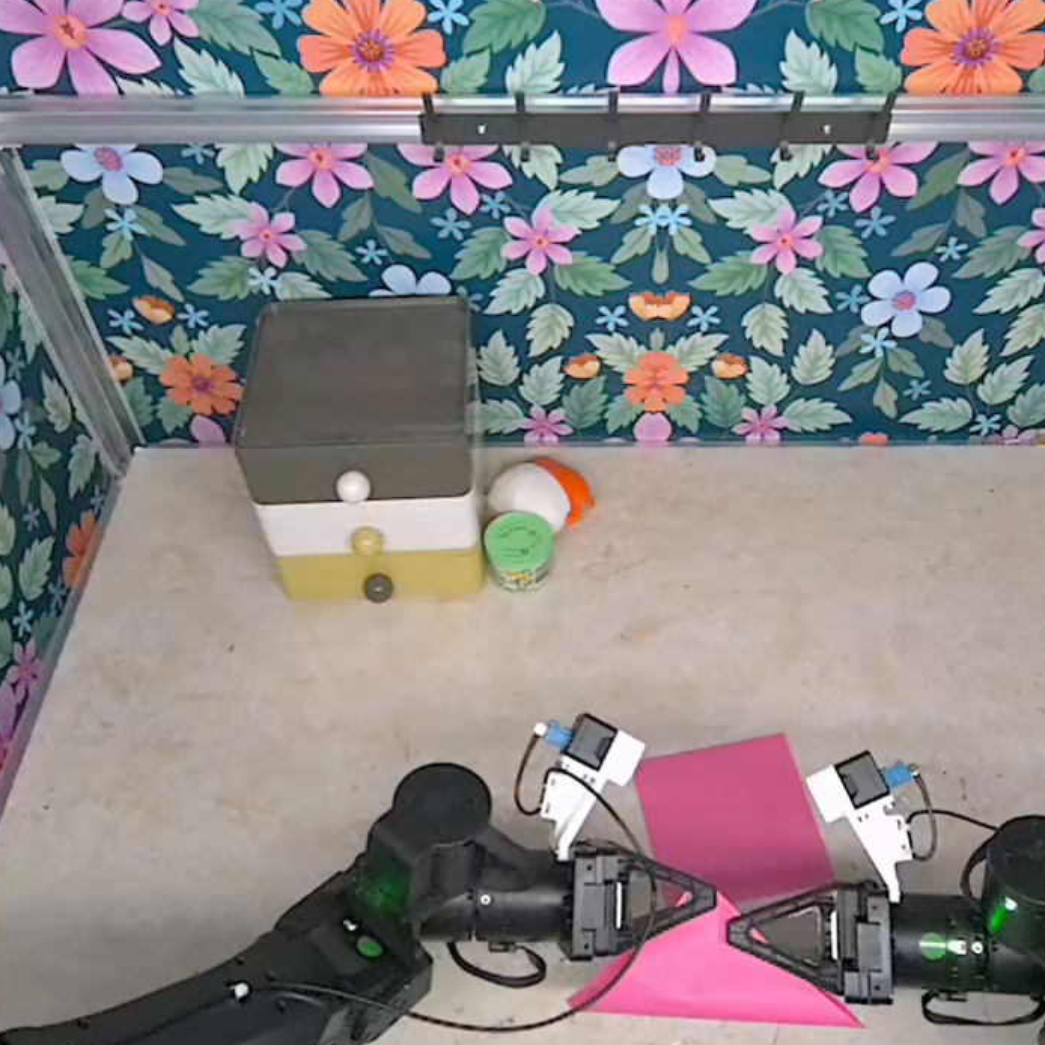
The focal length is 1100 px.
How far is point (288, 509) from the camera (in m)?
0.995
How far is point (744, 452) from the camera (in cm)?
124.0
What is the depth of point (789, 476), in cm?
121.3
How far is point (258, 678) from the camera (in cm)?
104.6
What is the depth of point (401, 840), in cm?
60.6
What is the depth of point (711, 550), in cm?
113.5
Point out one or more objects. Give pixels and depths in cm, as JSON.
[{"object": "small drawer cabinet", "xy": [353, 441], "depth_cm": 94.9}, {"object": "orange white plush toy", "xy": [550, 488], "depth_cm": 111.8}, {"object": "green lidded can", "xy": [523, 545], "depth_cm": 107.6}]
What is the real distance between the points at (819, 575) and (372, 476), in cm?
46.0
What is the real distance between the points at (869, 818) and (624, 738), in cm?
16.4
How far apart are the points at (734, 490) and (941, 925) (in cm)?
61.4
